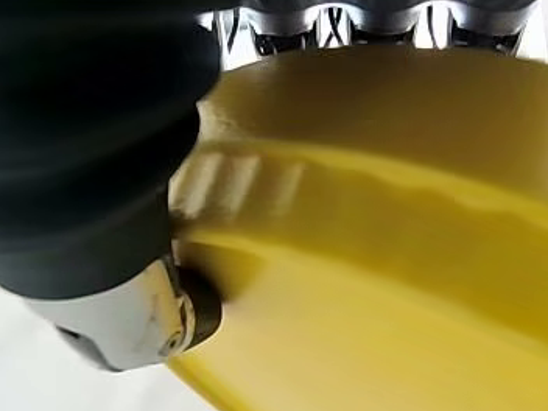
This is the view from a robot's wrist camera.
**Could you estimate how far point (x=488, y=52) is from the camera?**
77 mm

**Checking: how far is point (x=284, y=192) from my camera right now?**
79 mm

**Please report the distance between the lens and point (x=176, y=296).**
100 mm

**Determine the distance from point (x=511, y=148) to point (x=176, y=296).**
68 mm

